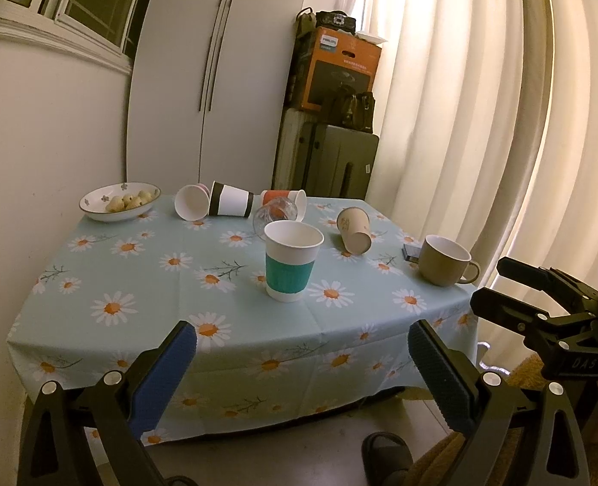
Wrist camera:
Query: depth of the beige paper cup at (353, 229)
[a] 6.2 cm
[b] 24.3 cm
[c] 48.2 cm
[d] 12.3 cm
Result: [c]
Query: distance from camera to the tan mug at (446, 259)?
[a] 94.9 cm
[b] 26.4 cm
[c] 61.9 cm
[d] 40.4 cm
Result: [d]
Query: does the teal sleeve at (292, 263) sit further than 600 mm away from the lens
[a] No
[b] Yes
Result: [a]
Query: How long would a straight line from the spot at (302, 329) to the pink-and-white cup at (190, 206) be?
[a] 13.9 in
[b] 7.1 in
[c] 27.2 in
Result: [a]
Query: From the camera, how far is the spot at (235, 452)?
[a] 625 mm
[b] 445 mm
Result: [b]
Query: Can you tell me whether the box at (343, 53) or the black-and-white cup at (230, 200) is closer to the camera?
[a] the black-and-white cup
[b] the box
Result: [a]
